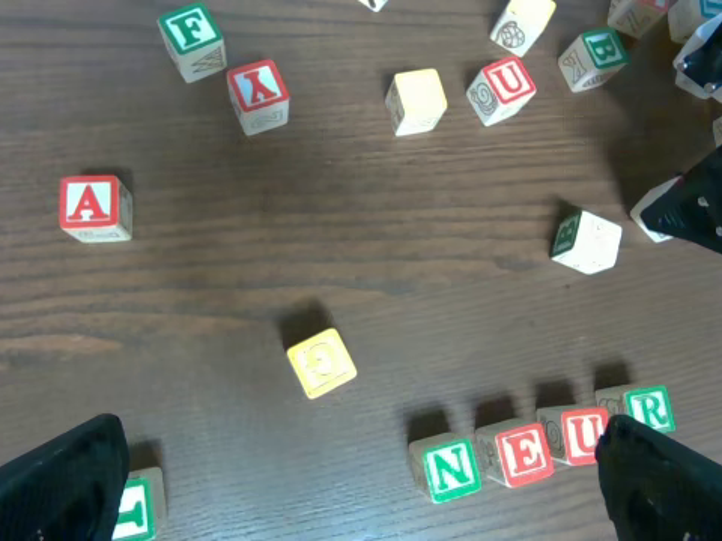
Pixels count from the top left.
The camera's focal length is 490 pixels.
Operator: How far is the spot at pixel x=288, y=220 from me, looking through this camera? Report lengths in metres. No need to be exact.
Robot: 0.31 metres.
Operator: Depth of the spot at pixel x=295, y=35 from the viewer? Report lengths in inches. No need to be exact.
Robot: The spot at pixel x=295, y=35 sits about 13 inches away.
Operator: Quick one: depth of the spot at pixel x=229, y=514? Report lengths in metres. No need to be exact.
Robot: It's 0.27 metres away.
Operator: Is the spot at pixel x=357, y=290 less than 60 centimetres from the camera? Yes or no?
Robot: Yes.
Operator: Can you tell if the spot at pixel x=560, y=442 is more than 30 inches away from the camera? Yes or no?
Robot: No.
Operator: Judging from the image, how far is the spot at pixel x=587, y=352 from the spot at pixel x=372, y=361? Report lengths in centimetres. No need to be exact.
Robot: Around 15 centimetres, point to point.
